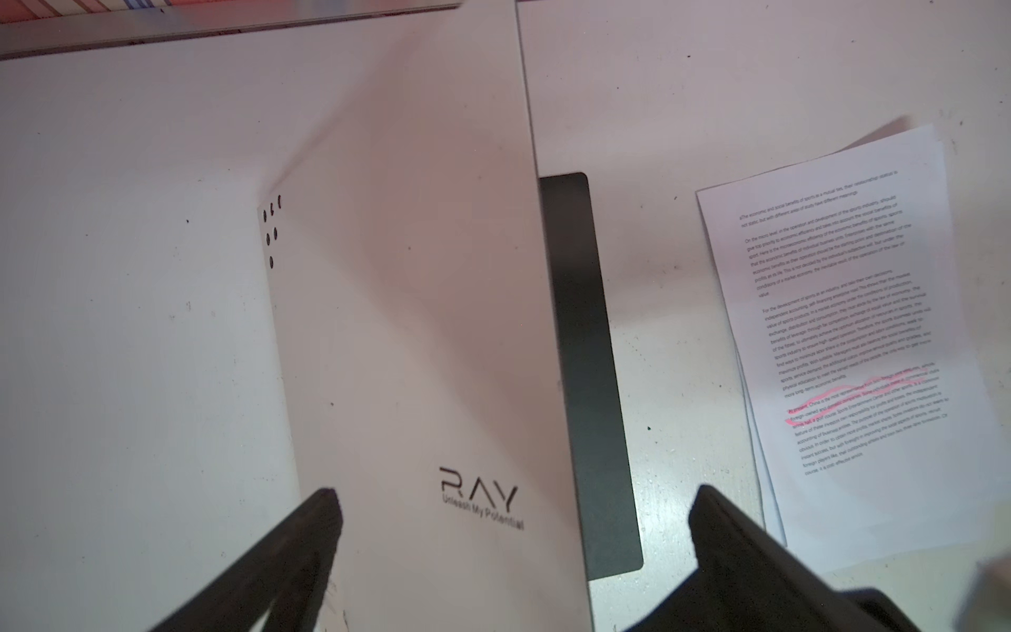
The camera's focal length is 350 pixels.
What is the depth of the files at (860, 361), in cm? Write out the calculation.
True size ≈ 33.5 cm
Edges: (814, 159), (904, 554)
Size in pixels = √((904 - 814)² + (554 - 159)²) = 405 px
Depth = focal length × true size / size in pixels = 350 × 33.5 / 405 = 29.0 cm
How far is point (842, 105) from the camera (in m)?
0.311
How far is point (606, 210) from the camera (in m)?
0.290
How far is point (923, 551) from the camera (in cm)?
31.4
